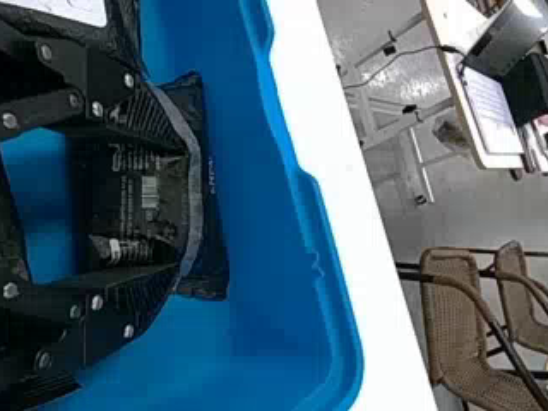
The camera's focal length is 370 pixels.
The point at (523, 199) sits 151 in from the camera.
The black packet located at (134, 197) and the point at (59, 142) are 2 in apart.
The direct distance between the point at (434, 290) and the point at (523, 199) works out to 139 in.
The distance from the camera to the black packet located at (134, 197) is 7 in.
Measured from the camera, the point at (59, 142) is 8 in away.
Between the point at (345, 261) and the point at (430, 221), the object deeper in the scene is the point at (430, 221).
The distance from the point at (430, 221) to the point at (543, 228) is 119 in.
